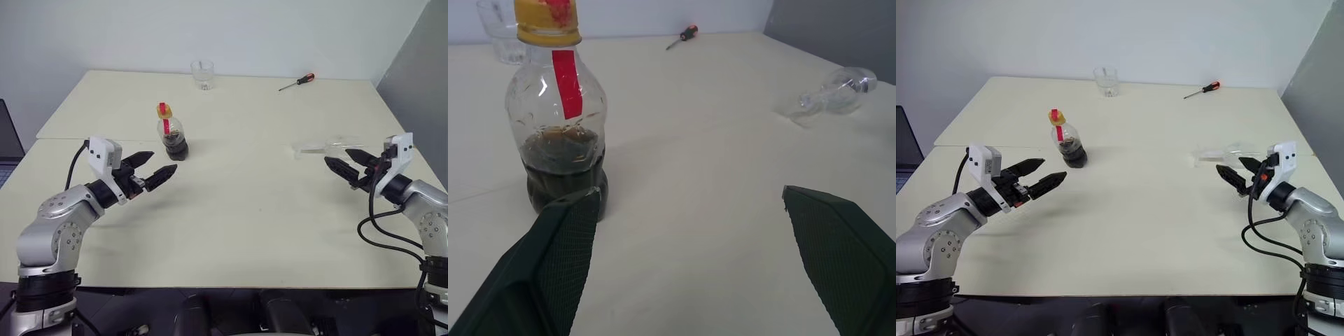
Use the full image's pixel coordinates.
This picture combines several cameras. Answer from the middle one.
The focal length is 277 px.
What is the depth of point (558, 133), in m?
0.160
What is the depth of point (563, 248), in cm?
6.9
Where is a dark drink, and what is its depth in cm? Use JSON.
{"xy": [563, 169], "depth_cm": 17.6}
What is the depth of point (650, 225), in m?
0.232
